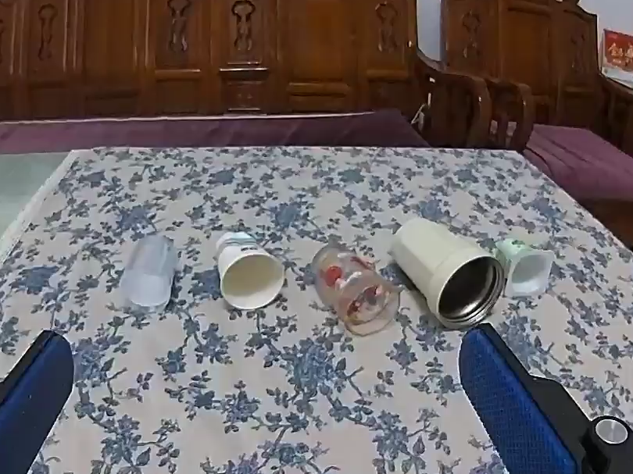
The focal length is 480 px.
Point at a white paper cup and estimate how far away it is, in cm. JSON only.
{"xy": [248, 272], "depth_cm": 52.2}
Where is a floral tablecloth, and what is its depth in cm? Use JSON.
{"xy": [270, 447], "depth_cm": 36.5}
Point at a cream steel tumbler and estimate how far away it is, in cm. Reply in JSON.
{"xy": [449, 273], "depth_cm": 46.4}
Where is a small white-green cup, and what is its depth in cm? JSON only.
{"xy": [525, 265], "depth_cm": 53.7}
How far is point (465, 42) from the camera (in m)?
1.575
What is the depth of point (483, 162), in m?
0.944
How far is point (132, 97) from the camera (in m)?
1.587
